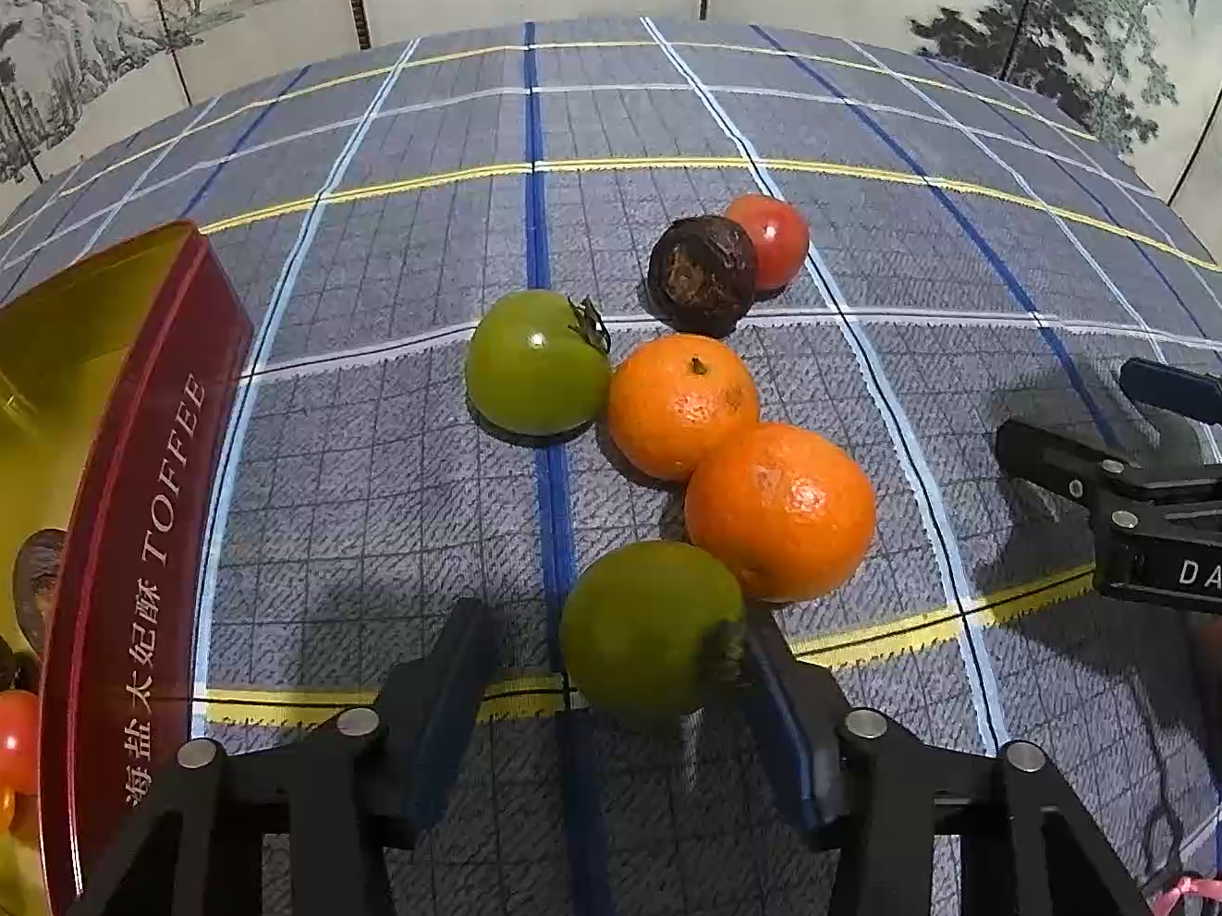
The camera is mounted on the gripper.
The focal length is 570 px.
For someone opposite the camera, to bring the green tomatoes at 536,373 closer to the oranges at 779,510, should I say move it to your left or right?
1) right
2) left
2
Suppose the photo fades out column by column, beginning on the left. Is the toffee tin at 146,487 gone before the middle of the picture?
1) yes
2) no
1
